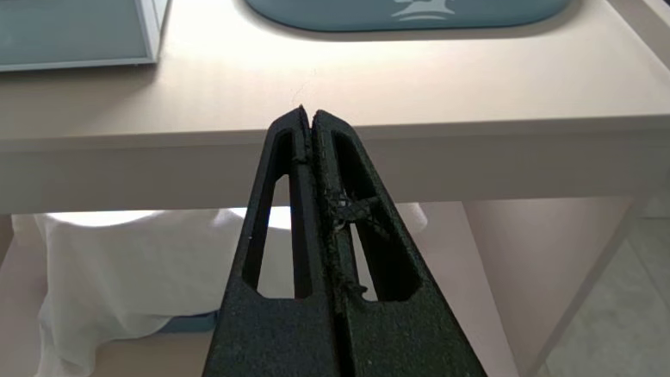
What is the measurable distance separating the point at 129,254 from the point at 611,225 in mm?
541

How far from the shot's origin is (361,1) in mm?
490

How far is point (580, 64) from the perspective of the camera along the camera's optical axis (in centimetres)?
49.2

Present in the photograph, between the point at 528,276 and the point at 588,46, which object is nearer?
the point at 588,46

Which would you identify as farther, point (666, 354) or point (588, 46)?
point (666, 354)

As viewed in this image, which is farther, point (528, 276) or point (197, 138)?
point (528, 276)

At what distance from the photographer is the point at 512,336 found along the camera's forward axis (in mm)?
835

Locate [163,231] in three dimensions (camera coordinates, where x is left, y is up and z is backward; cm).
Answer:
(21.5, -5.4, -68.2)

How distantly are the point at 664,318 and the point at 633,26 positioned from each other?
1.044 meters

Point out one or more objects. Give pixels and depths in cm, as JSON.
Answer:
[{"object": "table", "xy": [400, 97], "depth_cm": 45.2}]

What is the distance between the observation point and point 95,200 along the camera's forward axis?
0.463 m

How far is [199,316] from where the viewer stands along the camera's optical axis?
0.800m

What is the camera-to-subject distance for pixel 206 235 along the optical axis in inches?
27.21

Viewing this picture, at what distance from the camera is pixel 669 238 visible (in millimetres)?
1500

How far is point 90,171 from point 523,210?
22.24 inches

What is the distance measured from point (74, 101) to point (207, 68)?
0.113m

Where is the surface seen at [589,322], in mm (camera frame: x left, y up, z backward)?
(-556, -293, -1334)

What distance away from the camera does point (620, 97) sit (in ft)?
1.521
